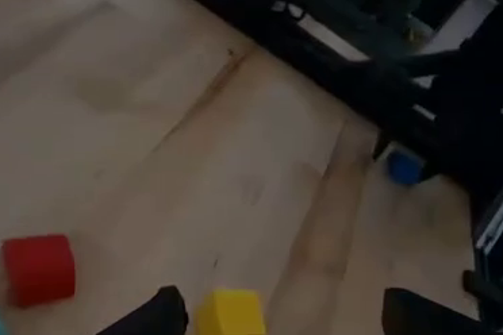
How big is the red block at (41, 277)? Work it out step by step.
Physical size: about 3.6 cm
Endpoints: (33, 237), (47, 301)
Apparent size = sqrt((47 - 33)^2 + (301 - 237)^2) = 66 px
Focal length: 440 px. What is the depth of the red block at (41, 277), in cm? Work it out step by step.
Distance = focal length * physical size / apparent size = 440 * 3.6 / 66 = 24.0 cm
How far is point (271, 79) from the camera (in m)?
0.505
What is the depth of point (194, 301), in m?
0.282
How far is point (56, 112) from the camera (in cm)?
32.0
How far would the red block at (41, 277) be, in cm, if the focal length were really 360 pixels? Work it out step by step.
Distance = focal length * physical size / apparent size = 360 * 3.6 / 66 = 19.6 cm
